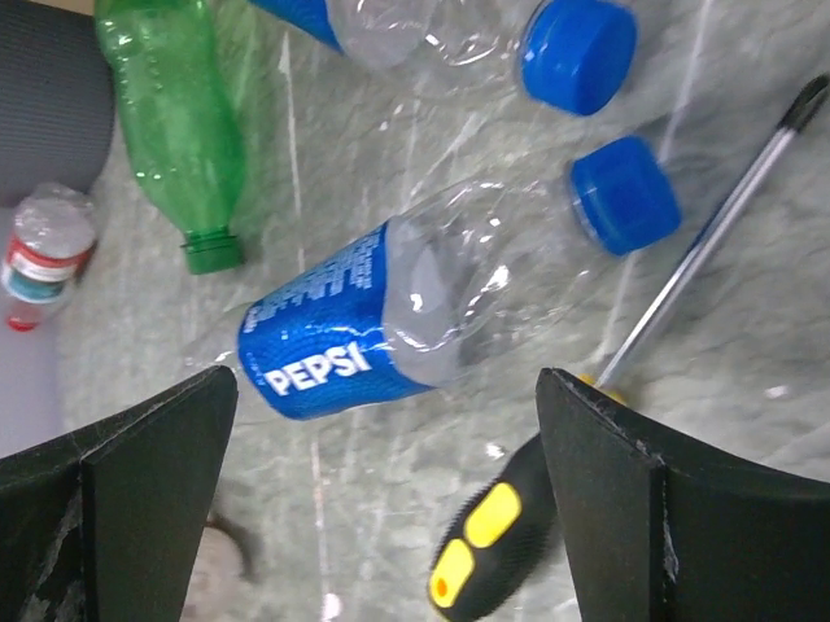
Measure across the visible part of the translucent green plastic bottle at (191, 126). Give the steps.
True size ≈ 6.0 cm
Edges: (126, 143), (235, 116)
Apparent size = √((235 − 126)² + (143 − 116)²) = 112 px
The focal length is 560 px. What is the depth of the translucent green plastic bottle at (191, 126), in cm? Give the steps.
Distance = focal length × true size ÷ apparent size = 560 × 6.0 ÷ 112 = 30.0 cm
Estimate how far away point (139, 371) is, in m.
0.467
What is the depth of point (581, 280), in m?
0.185
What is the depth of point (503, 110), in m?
0.203
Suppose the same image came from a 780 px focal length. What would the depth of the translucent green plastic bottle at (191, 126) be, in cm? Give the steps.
Distance = focal length × true size ÷ apparent size = 780 × 6.0 ÷ 112 = 41.8 cm
